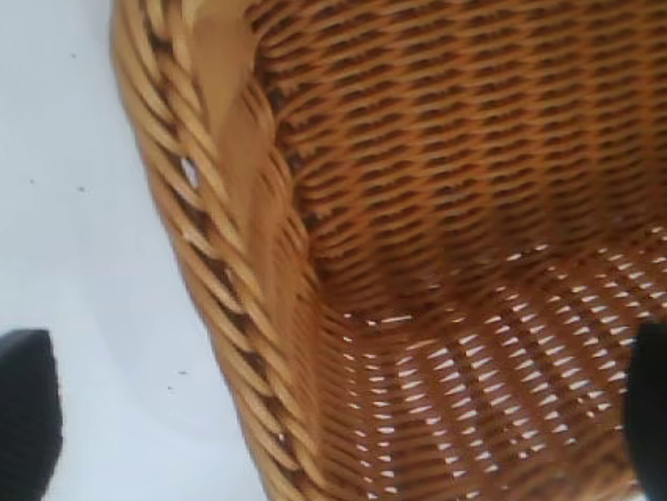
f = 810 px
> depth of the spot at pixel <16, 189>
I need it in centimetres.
24.6 centimetres
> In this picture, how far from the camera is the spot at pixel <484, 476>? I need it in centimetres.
23.4 centimetres
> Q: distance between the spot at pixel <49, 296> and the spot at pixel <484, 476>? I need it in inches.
5.7 inches
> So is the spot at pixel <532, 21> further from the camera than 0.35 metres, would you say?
no
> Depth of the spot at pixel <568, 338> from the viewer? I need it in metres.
0.266 metres
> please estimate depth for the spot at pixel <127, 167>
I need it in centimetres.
25.3 centimetres
